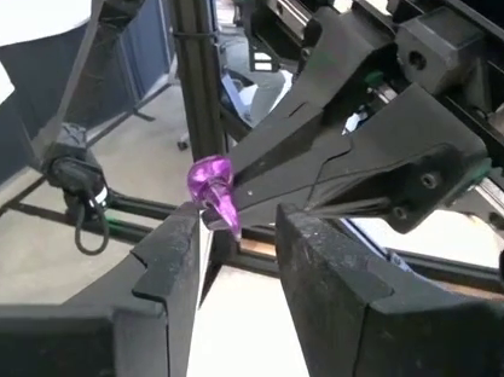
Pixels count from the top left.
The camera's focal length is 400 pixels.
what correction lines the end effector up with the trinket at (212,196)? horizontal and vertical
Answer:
0.9cm to the left / 0.4cm up
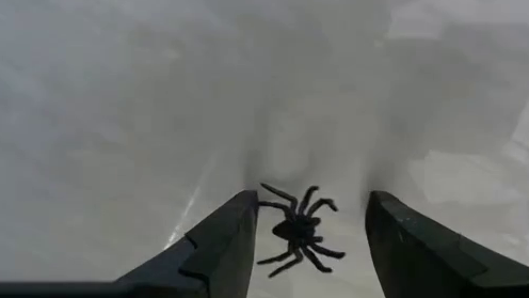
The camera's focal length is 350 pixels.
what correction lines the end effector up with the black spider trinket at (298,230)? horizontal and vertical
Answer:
0.6cm to the left / 0.8cm down
